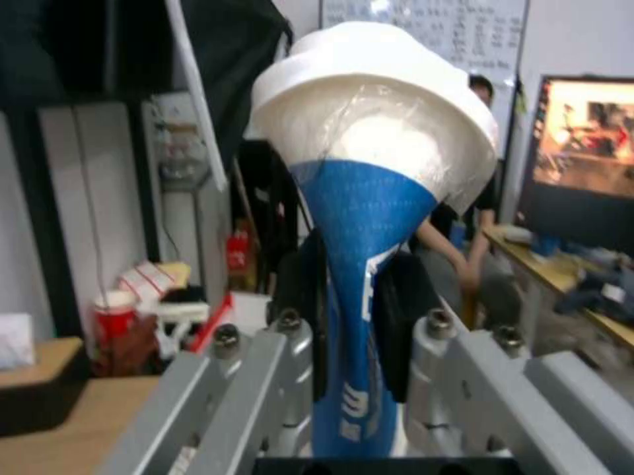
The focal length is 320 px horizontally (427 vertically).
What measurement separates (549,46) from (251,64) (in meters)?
2.332

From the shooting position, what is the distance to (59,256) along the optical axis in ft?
2.343

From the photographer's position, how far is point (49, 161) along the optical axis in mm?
678

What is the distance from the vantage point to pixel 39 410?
0.542m

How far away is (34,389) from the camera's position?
0.530 meters

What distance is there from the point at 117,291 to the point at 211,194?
0.967m

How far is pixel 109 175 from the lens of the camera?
98.0cm

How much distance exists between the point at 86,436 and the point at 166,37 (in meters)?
0.921

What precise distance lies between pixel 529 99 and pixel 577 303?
1.955 meters

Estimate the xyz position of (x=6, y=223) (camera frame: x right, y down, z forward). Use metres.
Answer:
(-0.685, -0.021, 0.691)

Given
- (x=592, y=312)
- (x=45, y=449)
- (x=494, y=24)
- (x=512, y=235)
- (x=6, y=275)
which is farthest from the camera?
(x=494, y=24)

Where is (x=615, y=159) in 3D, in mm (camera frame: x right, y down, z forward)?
(848, -167, 902)

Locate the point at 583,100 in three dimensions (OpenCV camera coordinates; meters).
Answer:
(0.777, -0.300, 0.925)

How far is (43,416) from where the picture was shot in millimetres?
547

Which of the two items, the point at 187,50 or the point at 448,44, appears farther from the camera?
the point at 448,44

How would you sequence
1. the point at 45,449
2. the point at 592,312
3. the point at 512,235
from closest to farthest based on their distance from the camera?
the point at 45,449 < the point at 592,312 < the point at 512,235

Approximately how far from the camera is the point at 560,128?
962mm

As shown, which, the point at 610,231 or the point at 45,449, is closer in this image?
the point at 45,449

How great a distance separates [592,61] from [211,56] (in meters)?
2.790

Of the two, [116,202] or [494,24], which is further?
[494,24]

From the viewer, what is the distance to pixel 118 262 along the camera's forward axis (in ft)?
3.463

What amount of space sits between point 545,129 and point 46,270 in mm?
1384

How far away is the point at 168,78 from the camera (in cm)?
110.3
